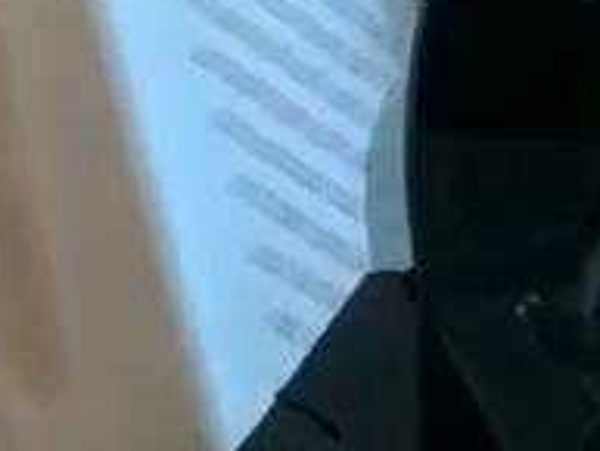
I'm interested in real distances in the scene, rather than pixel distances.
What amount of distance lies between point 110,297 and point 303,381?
0.302 meters

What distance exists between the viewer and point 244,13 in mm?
241

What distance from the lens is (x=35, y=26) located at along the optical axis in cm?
37.5

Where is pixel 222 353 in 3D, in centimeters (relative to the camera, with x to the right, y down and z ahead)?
(-1.7, 2.8, 22.9)

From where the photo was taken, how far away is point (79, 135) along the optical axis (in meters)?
0.377

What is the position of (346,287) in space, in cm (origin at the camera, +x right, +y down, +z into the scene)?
(1.1, 1.5, 24.5)

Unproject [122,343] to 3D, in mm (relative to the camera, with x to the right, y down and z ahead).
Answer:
(-64, 42, 375)

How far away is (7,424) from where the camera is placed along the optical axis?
35.5 centimetres

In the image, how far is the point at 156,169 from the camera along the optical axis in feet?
0.756

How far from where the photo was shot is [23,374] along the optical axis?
1.177 ft

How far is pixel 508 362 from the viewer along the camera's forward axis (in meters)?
0.085

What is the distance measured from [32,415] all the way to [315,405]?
0.301 metres

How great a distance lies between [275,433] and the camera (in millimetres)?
73

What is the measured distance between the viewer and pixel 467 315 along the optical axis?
0.318ft
